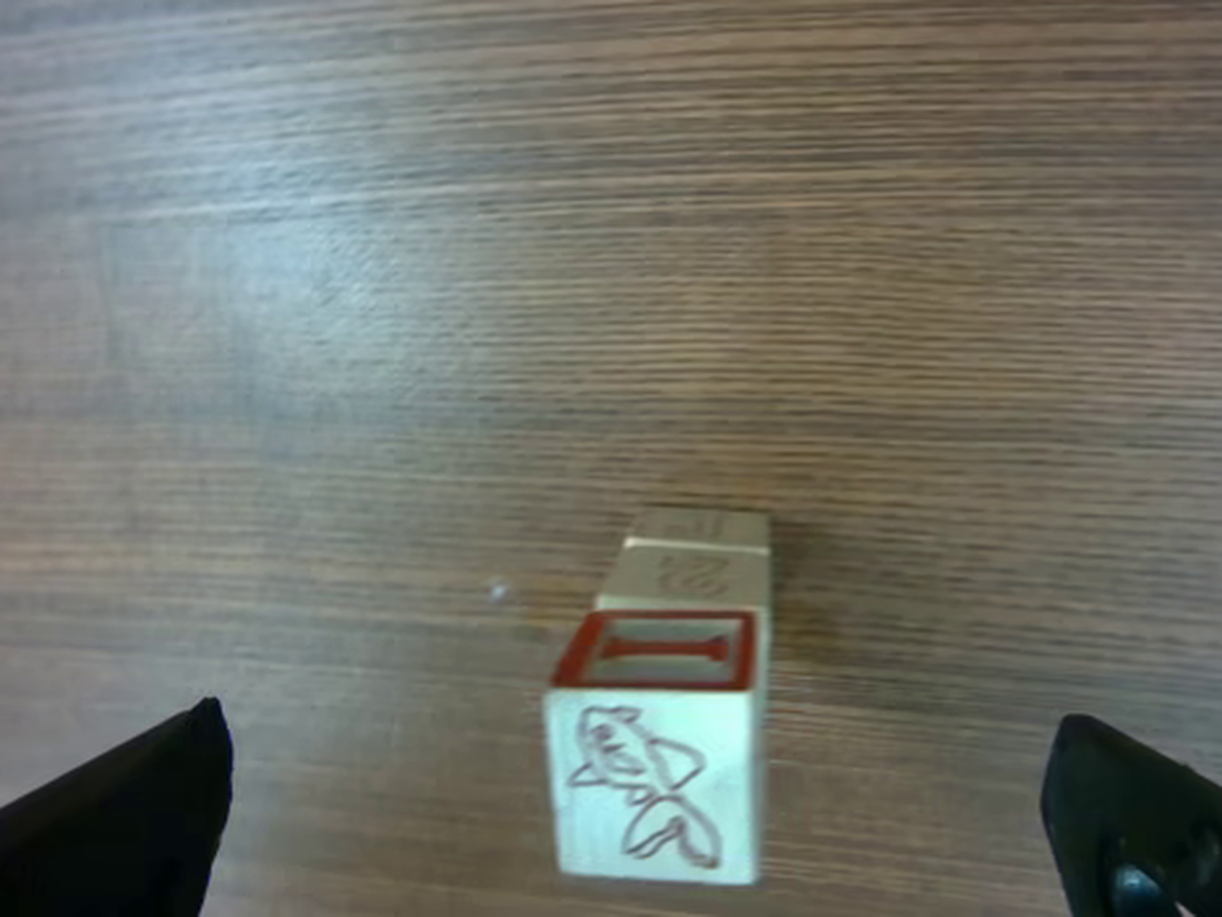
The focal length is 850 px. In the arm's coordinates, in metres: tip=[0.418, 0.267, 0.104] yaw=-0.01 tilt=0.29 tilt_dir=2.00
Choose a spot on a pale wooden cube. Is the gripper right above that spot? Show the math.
Pale wooden cube: pixel (654, 698)
Where the gripper would land: (666, 635)
Gap right in the picture ≈ -0.001 m
Gap up in the picture ≈ -0.004 m
Picture right, in the arm's axes = (cos(yaw), sin(yaw)) = (cos(-0.01), sin(-0.01)) = (1.000, -0.010)
Picture up, in the arm's axes = (-sin(yaw), cos(yaw)) = (0.010, 1.000)
Move = gap right · picture right + gap up · picture up = -0.001 · (1.000, -0.010) + (-0.004) · (0.010, 1.000) = (-0.001, -0.004) m
Goal = tip + move = (0.418, 0.267) + (-0.001, -0.004) = (0.417, 0.263) m
Length of the move = √((-0.001)² + (-0.004)²) = 0.004 m
Lined up (within 0.02 m)? 0.004 < 0.02, so yes
